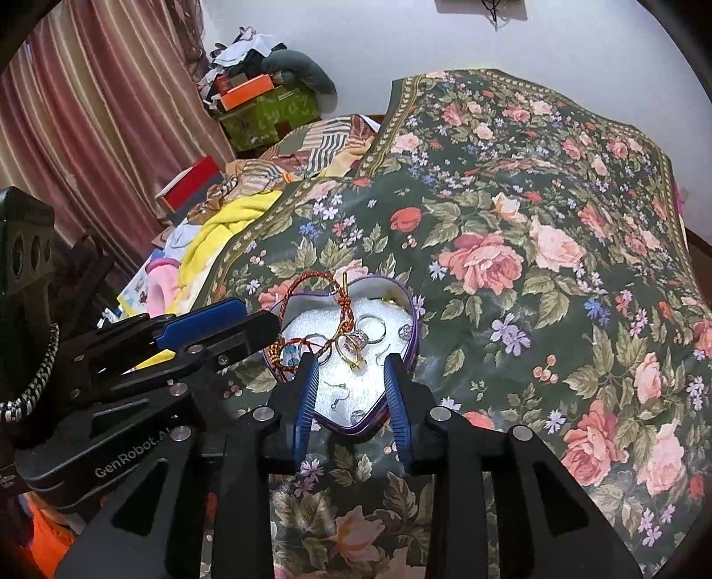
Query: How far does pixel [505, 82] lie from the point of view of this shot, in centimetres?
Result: I'd estimate 43.9 centimetres.
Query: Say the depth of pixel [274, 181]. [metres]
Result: I'd estimate 0.733 metres.
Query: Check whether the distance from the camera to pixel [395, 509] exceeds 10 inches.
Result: No
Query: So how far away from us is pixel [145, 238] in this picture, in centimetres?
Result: It's roughly 128.0 centimetres from the lens.
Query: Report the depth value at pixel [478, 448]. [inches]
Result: 2.4 inches from the camera.
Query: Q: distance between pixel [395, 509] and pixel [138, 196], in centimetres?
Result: Just about 176.9 centimetres.
